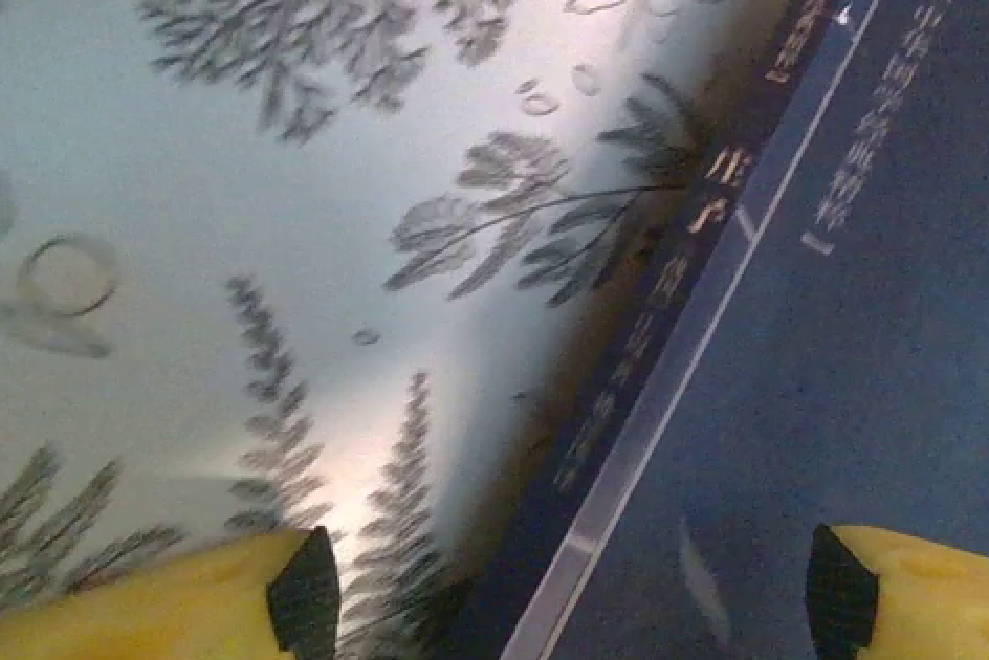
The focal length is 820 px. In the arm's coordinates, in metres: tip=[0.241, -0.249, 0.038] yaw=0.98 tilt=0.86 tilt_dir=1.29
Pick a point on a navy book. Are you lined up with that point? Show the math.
Navy book: pixel (925, 317)
Where the gripper would land if lowered straight down: (434, 496)
Error right in the image ≈ 0.056 m
Error up in the image ≈ 0.021 m
Image right, in the arm's axes = (cos(yaw), sin(yaw)) = (cos(0.98), sin(0.98)) = (0.557, 0.830)
Image up, in the arm's axes = (-sin(yaw), cos(yaw)) = (-0.830, 0.557)
Move = error right · image right + error up · image up = 0.056 · (0.557, 0.830) + 0.021 · (-0.830, 0.557) = (0.014, 0.058) m
New position = tip + move = (0.241, -0.249) + (0.014, 0.058) = (0.255, -0.191) m
Distance to move = √(0.014² + 0.058²) = 0.060 m
Lined up (within 0.02 m)? 0.060 ≥ 0.02, so no
